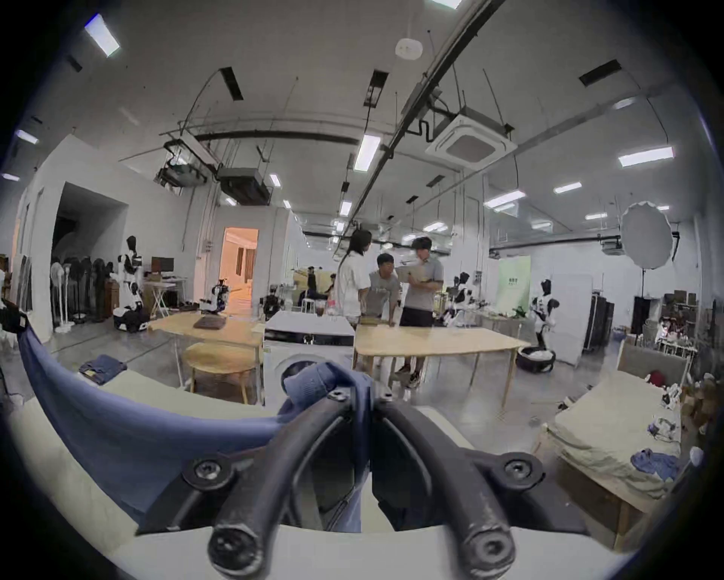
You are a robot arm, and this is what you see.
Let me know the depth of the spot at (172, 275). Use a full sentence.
Measured from the camera, the spot at (172, 275) is 4.2 metres away.
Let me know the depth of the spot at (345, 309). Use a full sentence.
Measured from the camera, the spot at (345, 309) is 2.1 metres away.
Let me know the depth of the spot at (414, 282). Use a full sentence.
Measured from the camera, the spot at (414, 282) is 2.2 metres away.
